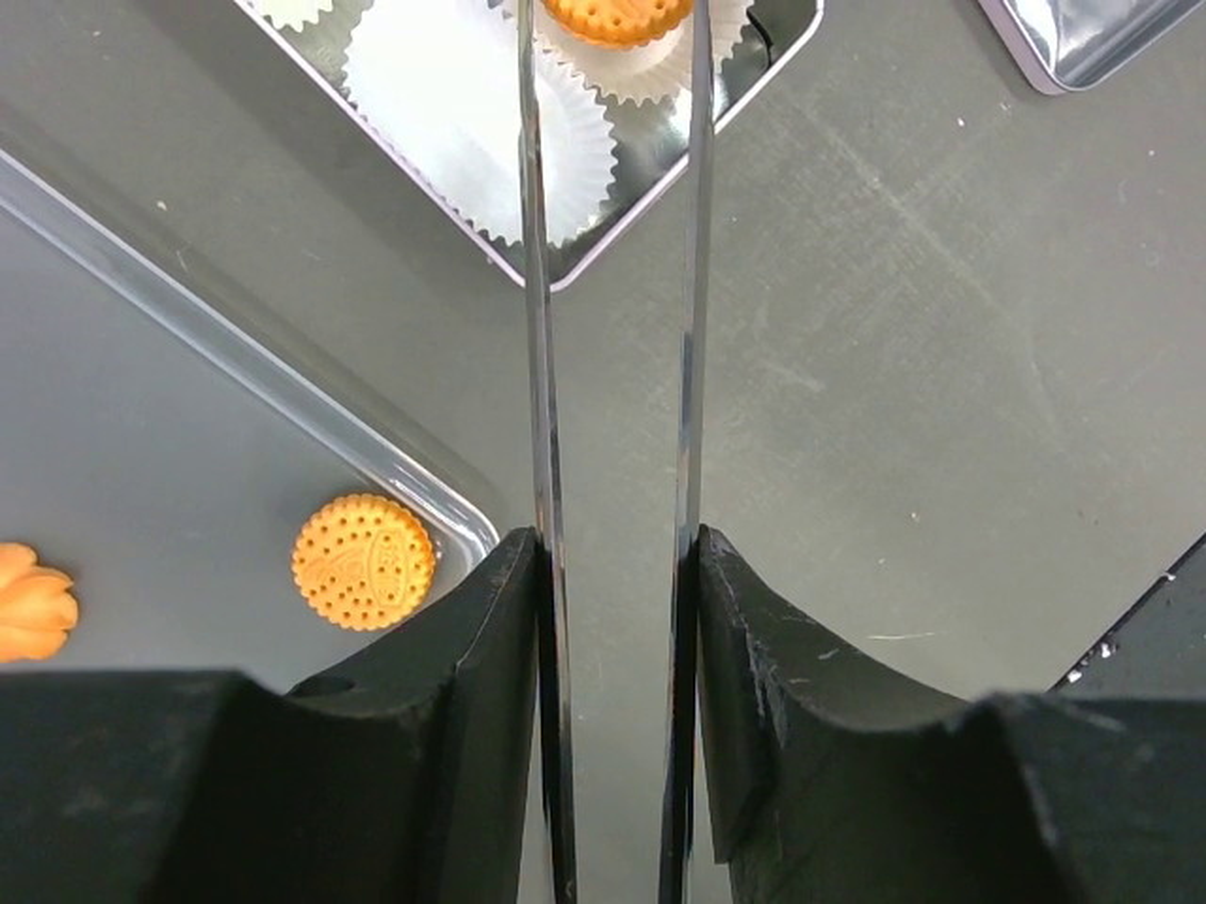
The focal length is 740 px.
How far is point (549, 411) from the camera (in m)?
0.260
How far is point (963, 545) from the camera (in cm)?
28.8
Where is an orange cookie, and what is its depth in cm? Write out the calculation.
Pixel: (362, 554)
Edges: (317, 610), (412, 515)
Apparent size = sqrt((412 - 317)^2 + (610 - 515)^2) = 134 px
True size ≈ 4.7 cm
Distance = focal length * true size / apparent size = 740 * 4.7 / 134 = 26.0 cm
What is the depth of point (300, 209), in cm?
24.0
